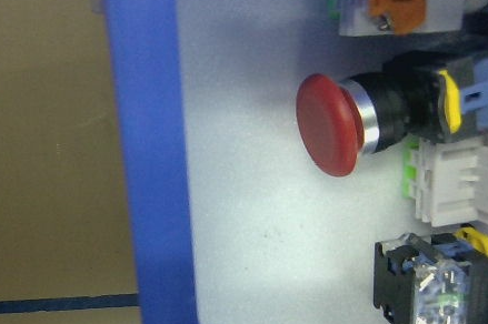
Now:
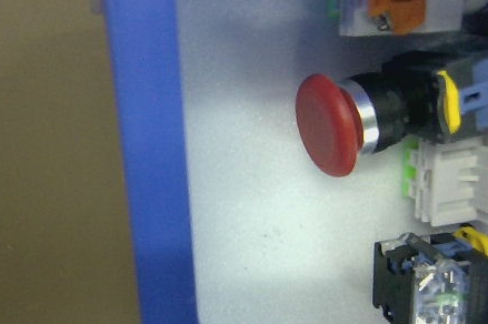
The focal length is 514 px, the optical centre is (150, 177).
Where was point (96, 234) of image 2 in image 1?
[35, 204]
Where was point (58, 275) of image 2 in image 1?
[1, 242]
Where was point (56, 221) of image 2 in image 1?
out of view
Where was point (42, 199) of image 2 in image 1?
out of view
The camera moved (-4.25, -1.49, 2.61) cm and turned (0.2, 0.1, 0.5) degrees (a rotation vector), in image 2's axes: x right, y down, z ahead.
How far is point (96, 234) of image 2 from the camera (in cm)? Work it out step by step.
Same point in image 1: (35, 204)
Lens distortion: small
With the camera's turn undone = (35, 204) rotated by (-0.2, -0.1, -0.5) degrees = (34, 207)
Parallax in x = 34 - 96 = -62 px
Pixels from centre = 34 - 150 = -116 px
Depth = (focal length * move right - pixels from centre * move ahead) / parallax = (514 * (-4.25) - (-116) * 2.61) / (-62) = (-2184.5 - (-302.76)) / (-62) = -1881.74 / (-62) = 30.4 cm
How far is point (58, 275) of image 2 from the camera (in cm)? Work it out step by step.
Same point in image 1: (1, 242)
Lens distortion: small
With the camera's turn undone = (1, 242) rotated by (-0.2, -0.1, -0.5) degrees = (1, 245)
Parallax in x = 1 - 58 = -57 px
Pixels from centre = 1 - 150 = -149 px
Depth = (focal length * move right - pixels from centre * move ahead) / parallax = (514 * (-4.25) - (-149) * 2.61) / (-57) = (-2184.5 - (-388.89)) / (-57) = -1795.61 / (-57) = 31.5 cm
